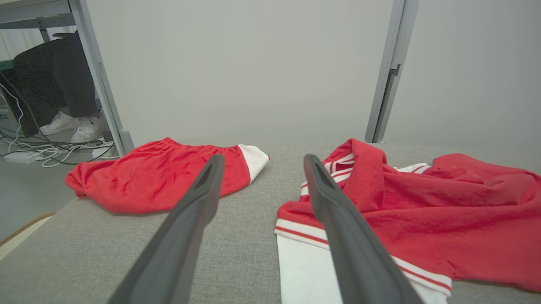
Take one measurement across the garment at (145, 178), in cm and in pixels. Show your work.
True size: about 29.4 cm
Opposite edges: (78, 196), (260, 150)
Size in pixels = sqrt((260 - 78)^2 + (196 - 150)^2) = 188 px
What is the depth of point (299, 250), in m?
0.214
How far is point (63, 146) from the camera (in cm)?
116.5
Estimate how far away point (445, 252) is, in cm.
20.0
